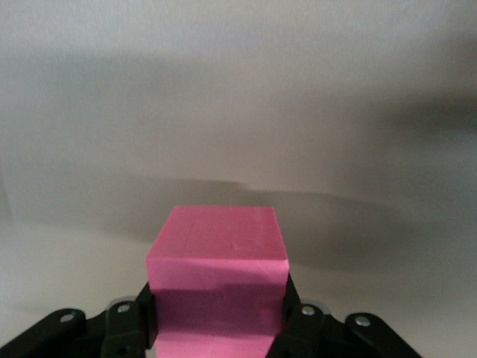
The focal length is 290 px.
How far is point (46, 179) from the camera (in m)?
0.244
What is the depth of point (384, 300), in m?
0.256
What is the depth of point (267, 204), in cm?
23.1
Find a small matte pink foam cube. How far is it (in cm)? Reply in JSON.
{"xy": [218, 261], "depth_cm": 12.0}
